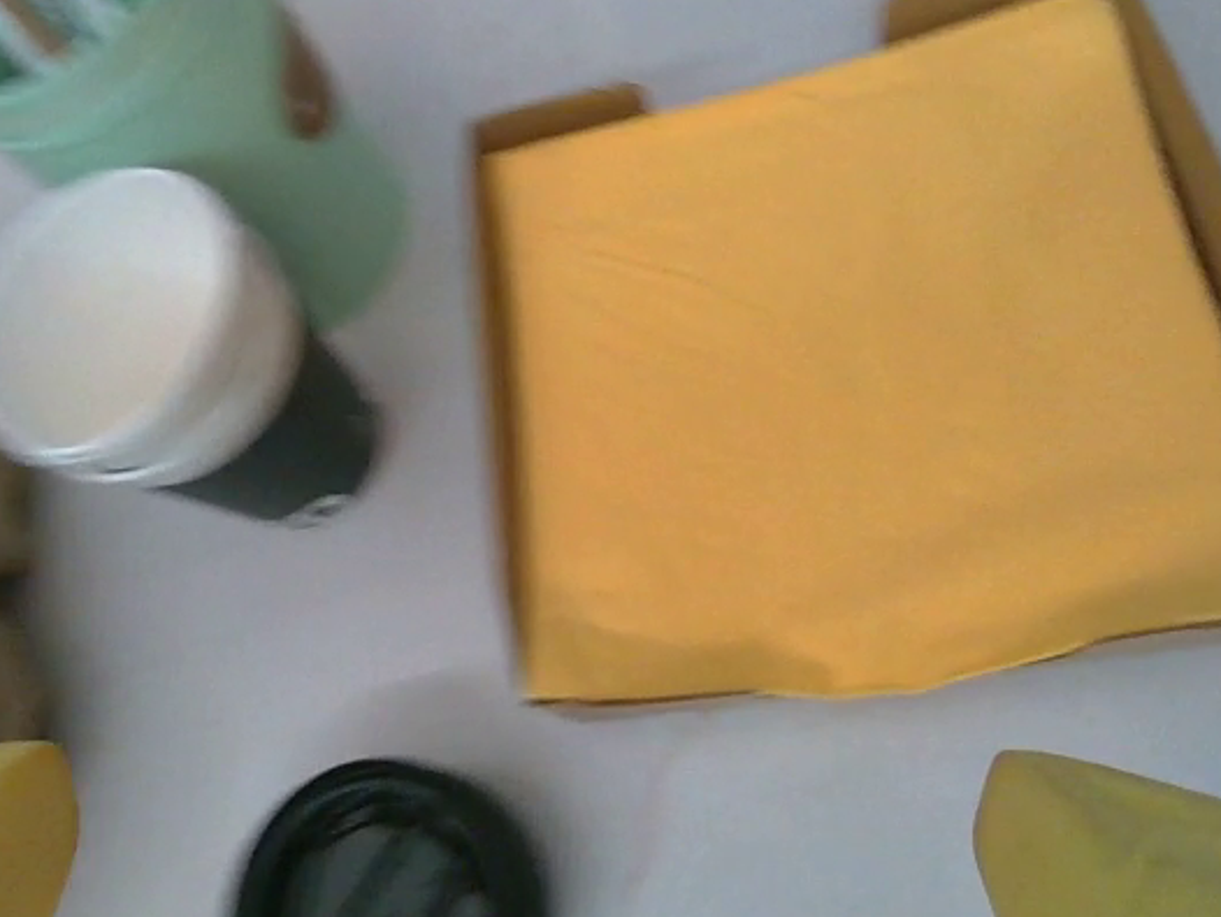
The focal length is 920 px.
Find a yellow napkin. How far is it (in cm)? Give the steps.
Position in the image: (885, 409)
Edge pixels: (518, 446), (1206, 289)
Size in pixels = √((1206 - 518)² + (446 - 289)²) = 706 px
True size ≈ 19.8 cm
Distance from the camera = focal length · true size / size in pixels = 920 · 19.8 / 706 = 25.8 cm
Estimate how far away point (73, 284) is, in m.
0.26
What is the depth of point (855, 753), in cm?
27.2
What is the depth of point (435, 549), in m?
0.34
